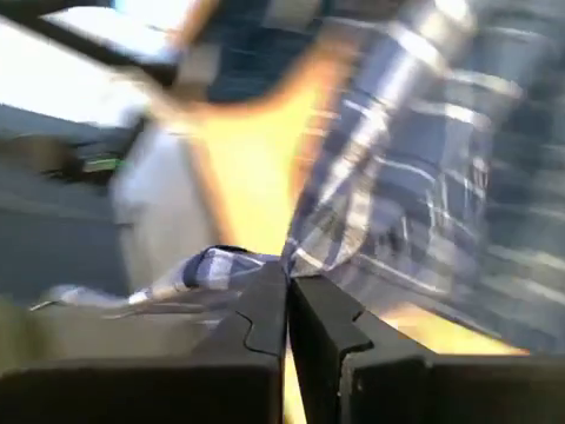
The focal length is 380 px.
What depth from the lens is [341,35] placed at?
0.40 metres

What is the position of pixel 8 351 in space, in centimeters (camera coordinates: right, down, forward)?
(-37.5, 19.2, 49.0)

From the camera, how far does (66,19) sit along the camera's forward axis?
1.566 feet

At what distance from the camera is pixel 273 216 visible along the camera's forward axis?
429 millimetres

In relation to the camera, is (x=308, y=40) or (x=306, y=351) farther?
(x=308, y=40)

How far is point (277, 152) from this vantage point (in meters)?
0.44

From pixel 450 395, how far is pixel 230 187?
46.7 cm

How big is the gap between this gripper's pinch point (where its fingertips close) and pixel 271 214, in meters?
0.32

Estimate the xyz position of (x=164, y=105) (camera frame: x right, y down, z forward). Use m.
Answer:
(-0.184, -0.165, 0.579)

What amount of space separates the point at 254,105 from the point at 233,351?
0.46 metres

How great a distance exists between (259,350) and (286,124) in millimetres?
401

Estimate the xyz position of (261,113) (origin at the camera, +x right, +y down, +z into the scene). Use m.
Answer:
(-0.026, -0.122, 0.475)

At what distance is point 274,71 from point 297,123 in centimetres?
7.4

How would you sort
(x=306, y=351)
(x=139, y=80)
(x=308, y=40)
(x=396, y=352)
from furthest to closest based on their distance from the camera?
(x=139, y=80), (x=308, y=40), (x=306, y=351), (x=396, y=352)

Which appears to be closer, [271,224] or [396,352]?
[396,352]

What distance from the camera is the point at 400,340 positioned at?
64 millimetres

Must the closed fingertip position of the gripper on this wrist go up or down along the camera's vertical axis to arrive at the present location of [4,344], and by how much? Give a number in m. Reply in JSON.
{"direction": "down", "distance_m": 0.164}

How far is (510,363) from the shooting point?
0.04 metres

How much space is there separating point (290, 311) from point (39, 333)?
0.59m

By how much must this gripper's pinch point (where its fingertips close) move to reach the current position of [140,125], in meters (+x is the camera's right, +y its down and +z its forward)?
(-0.263, -0.178, 0.576)

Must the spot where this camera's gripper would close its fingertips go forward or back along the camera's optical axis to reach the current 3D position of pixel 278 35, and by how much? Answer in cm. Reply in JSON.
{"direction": "forward", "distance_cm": 33.3}

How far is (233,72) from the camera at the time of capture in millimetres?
499

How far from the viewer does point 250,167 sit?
47.2 centimetres

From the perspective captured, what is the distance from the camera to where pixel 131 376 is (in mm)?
34

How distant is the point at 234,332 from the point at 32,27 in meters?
0.57

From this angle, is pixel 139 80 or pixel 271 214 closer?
pixel 271 214

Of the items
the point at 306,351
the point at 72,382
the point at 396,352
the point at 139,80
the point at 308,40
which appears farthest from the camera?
the point at 139,80
